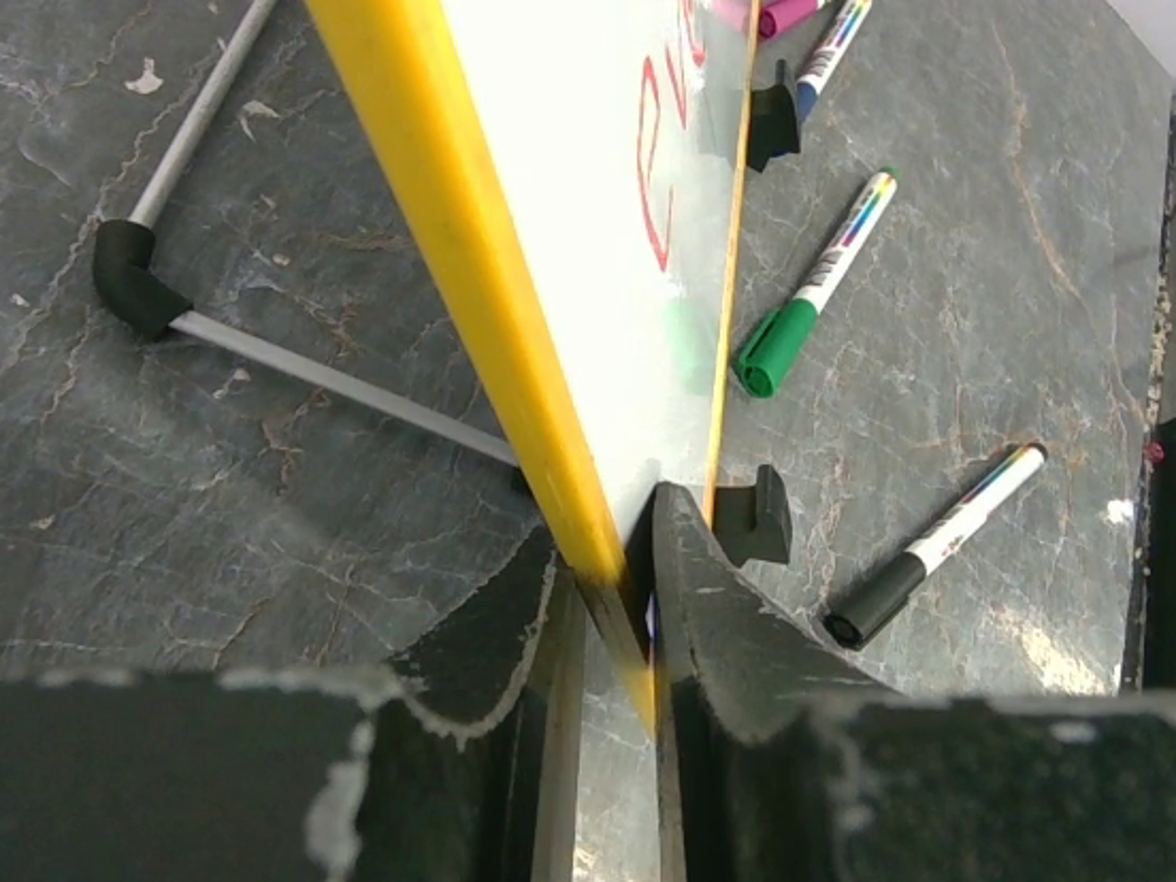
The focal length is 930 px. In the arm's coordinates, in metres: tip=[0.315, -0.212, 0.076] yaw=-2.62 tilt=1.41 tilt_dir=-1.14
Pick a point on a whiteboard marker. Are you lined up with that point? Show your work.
Whiteboard marker: pixel (876, 597)
Where the gripper would land, going straight down: (461, 612)
Offset right in the picture ≈ 0.122 m
Offset up in the picture ≈ 0.020 m
Picture right, in the arm's axes = (cos(yaw), sin(yaw)) = (cos(-2.62), sin(-2.62)) = (-0.867, -0.498)
Picture up, in the arm's axes = (-sin(yaw), cos(yaw)) = (0.498, -0.867)
Move = offset right × picture right + offset up × picture up = 0.122 × (-0.867, -0.498) + 0.020 × (0.498, -0.867) = (-0.096, -0.078) m
Goal = tip + move = (0.315, -0.212) + (-0.096, -0.078) = (0.219, -0.290) m
Distance to move = √((-0.096)² + (-0.078)²) = 0.124 m
Lined up (within 0.02 m)? 0.124 ≥ 0.02, so no
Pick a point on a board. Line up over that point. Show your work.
Board: pixel (537, 5)
Where the gripper would land, going straight down: (461, 612)
Offset right in the picture ≈ -0.049 m, ignoring height (the point only appears right of the landing spot because of the viewpoint)
Offset up in the picture ≈ 0.009 m
Picture right, in the arm's axes = (cos(yaw), sin(yaw)) = (cos(-2.62), sin(-2.62)) = (-0.867, -0.498)
Picture up, in the arm's axes = (-sin(yaw), cos(yaw)) = (0.498, -0.867)
Move = offset right × picture right + offset up × picture up = -0.049 × (-0.867, -0.498) + 0.009 × (0.498, -0.867) = (0.047, 0.017) m
Goal = tip + move = (0.315, -0.212) + (0.047, 0.017) = (0.362, -0.195) m
Distance to move = √(0.047² + 0.017²) = 0.050 m
Lined up before the move (within 0.02 m)? 0.050 ≥ 0.02, so no
